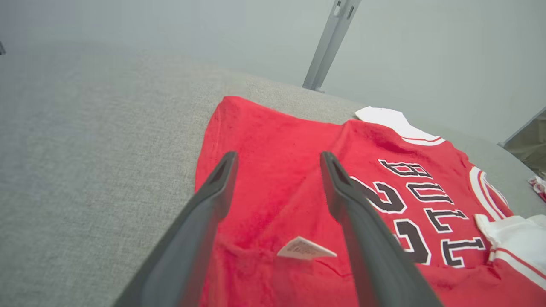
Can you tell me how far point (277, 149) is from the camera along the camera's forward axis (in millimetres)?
228

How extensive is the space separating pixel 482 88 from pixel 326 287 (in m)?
1.02

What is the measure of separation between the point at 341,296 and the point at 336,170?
0.10 meters

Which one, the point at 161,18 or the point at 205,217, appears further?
the point at 161,18

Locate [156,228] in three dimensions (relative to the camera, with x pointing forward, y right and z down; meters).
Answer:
(0.146, -0.084, 0.060)

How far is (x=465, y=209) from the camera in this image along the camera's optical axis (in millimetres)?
236

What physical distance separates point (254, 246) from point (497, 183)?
1.383 feet

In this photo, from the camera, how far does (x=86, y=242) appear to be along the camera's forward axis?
0.424ft

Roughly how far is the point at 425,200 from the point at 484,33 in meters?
0.76

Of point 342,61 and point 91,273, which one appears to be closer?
point 91,273

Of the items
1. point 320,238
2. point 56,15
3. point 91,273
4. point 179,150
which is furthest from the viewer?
point 56,15

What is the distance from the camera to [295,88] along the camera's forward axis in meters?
0.40

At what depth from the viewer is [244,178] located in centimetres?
19.0

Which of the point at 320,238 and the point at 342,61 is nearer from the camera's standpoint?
the point at 320,238

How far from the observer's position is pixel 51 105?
0.666 ft

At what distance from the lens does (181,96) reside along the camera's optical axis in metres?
0.26

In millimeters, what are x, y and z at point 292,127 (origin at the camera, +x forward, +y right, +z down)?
(261, 23, -22)

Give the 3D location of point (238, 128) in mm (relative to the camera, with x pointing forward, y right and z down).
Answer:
(218, -37, -18)

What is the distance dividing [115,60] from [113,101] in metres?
0.12

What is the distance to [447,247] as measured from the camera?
0.19 m

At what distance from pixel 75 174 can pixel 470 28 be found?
973 millimetres

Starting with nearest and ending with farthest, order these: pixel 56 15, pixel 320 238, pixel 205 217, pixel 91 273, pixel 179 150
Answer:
pixel 205 217 < pixel 91 273 < pixel 320 238 < pixel 179 150 < pixel 56 15

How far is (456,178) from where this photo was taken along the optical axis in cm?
27.8
